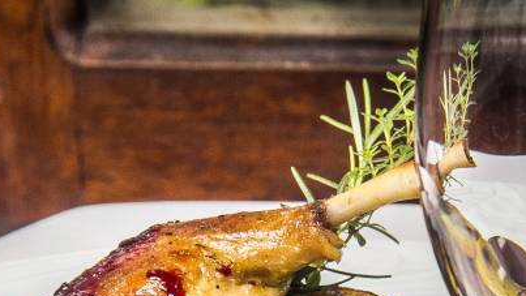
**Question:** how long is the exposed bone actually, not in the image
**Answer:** around 4.7 centimeters

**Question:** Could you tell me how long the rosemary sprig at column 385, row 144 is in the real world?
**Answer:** around 9.2 centimeters

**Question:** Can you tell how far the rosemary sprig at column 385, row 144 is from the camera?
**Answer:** around 69.2 centimeters

